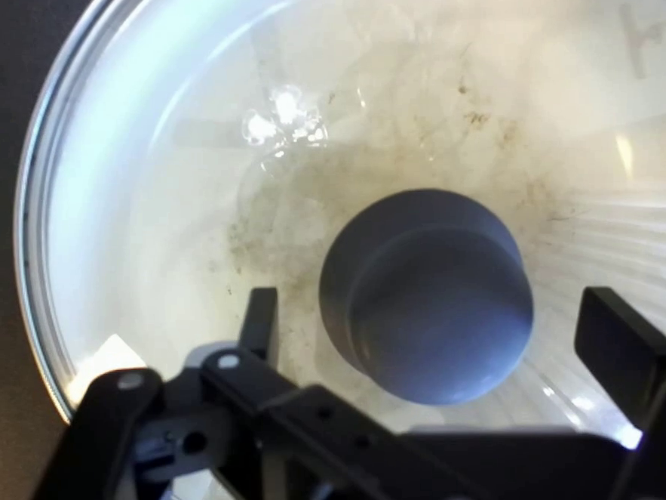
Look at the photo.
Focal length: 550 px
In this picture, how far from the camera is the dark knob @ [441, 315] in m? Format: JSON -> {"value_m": 0.153}
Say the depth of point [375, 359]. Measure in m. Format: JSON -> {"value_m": 0.157}
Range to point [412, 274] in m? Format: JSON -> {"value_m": 0.154}
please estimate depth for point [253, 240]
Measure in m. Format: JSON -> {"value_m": 0.268}
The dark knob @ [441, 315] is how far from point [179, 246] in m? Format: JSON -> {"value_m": 0.153}
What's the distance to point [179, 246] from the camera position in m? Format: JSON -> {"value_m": 0.264}
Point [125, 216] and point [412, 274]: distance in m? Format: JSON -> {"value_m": 0.140}
